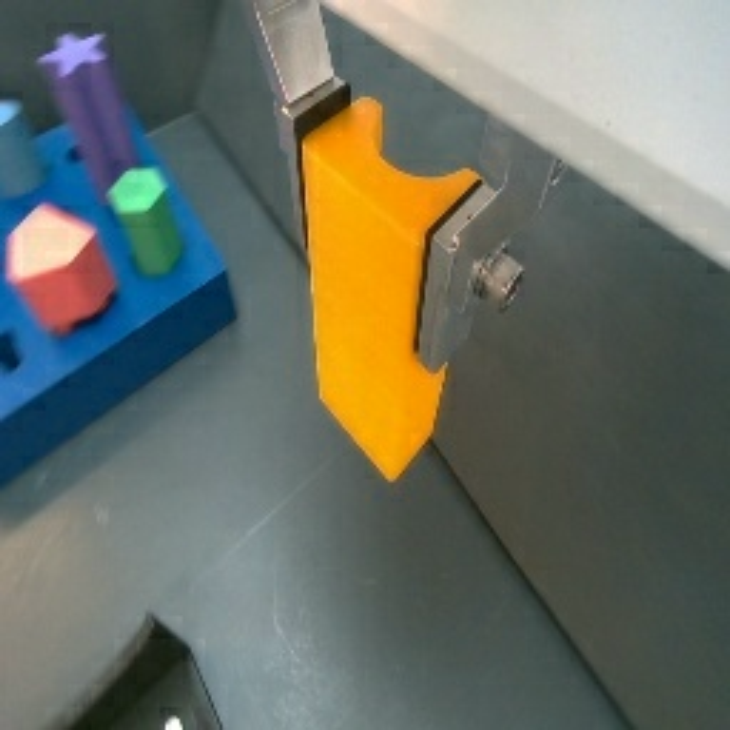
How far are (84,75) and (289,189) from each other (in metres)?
0.186

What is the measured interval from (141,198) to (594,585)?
0.379 meters

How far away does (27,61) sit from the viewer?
0.436 m

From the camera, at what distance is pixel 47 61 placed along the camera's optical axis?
0.319 metres

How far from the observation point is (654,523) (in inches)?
10.62

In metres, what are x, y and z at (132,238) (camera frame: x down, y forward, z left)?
(-0.073, 0.341, 0.173)

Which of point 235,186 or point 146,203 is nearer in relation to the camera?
point 146,203

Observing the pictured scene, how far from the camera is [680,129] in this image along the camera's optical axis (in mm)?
59

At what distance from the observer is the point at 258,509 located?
33.7cm

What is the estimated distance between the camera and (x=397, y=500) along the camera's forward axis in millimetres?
344

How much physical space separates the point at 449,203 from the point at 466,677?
26.3 centimetres

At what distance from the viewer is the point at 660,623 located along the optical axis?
0.880 ft

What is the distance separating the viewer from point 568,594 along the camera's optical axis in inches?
11.73

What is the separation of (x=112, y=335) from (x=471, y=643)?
1.024ft

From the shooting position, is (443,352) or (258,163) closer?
(443,352)

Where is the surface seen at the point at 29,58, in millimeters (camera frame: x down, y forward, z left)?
(-227, 436, 323)

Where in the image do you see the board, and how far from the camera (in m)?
(118,357), 0.346 m
